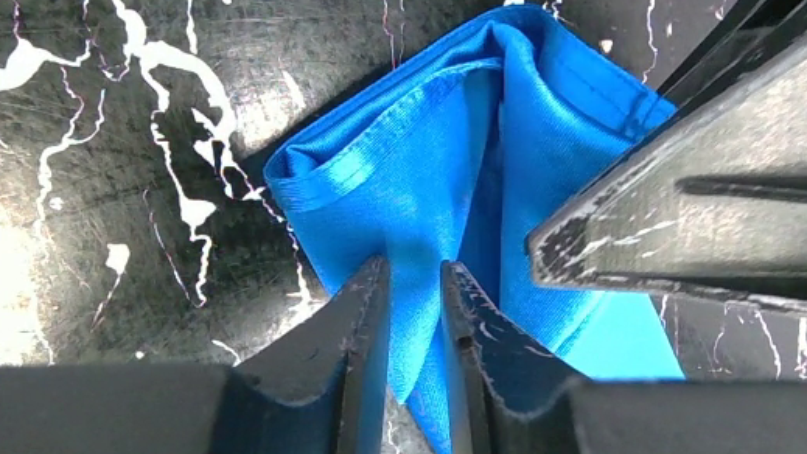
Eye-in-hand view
<question>you're the gripper. is the blue napkin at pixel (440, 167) less than 5.1 cm from your fingertips? (Y/N)</question>
<answer>Y</answer>
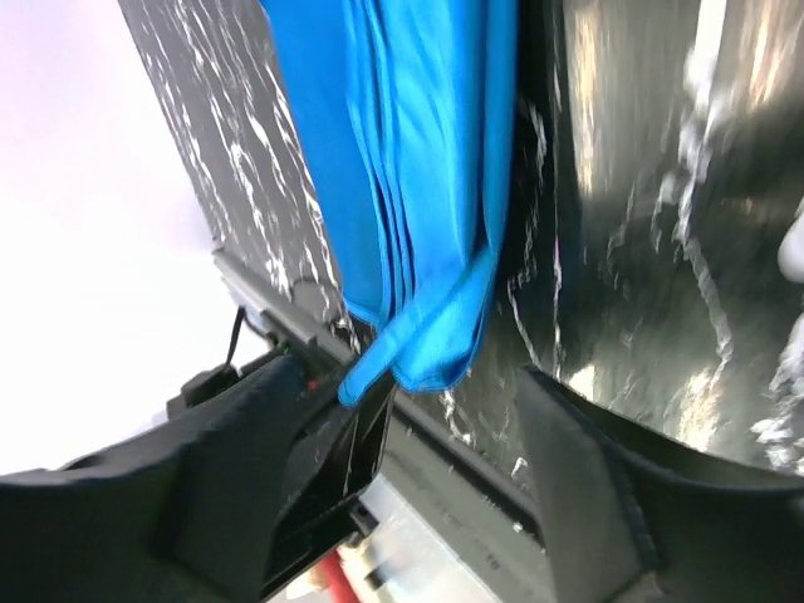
<question>you're the gripper. is the blue napkin at pixel (408, 78) less than 7 cm from your fingertips? (Y/N)</question>
<answer>N</answer>
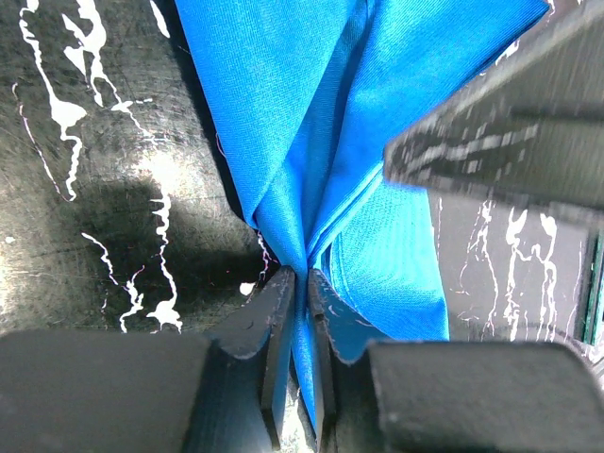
<question>you're the gripper. is the blue napkin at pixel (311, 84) less than 10 cm from your fingertips? (Y/N)</question>
<answer>Y</answer>
